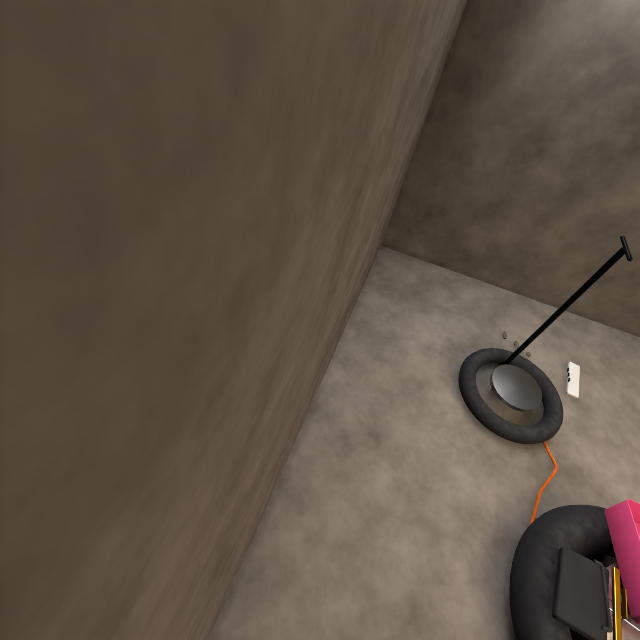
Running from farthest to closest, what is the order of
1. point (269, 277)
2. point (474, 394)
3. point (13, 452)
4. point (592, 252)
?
point (592, 252), point (474, 394), point (269, 277), point (13, 452)

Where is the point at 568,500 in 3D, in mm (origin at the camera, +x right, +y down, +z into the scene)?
(1559, 1132, 2201)

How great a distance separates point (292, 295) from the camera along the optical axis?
0.609 m

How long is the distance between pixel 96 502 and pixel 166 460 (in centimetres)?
9.5

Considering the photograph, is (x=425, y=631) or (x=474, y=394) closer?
(x=425, y=631)

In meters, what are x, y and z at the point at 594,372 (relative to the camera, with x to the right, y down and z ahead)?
(2.267, 0.434, 2.898)

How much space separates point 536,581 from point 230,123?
231.7 cm

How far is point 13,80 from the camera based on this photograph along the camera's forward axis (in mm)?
114

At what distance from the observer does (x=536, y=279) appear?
3210 mm

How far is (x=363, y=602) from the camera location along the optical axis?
68.36 inches

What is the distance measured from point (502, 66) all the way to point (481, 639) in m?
3.266

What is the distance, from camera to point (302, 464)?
2.107m

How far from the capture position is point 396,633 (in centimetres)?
168.1

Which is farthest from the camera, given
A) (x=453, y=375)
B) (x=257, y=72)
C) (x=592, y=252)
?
(x=592, y=252)

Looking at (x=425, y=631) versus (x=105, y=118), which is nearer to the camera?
(x=105, y=118)

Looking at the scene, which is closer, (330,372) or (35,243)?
(35,243)

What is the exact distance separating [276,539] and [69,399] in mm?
2000

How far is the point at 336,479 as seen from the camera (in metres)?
2.081

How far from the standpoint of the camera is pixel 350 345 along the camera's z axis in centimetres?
271.3

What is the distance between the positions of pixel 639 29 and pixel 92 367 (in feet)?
10.055

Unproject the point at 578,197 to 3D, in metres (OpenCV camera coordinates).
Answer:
(1.937, -0.918, 2.630)

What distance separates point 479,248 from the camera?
3.197m

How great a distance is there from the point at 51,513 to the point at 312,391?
5.862ft
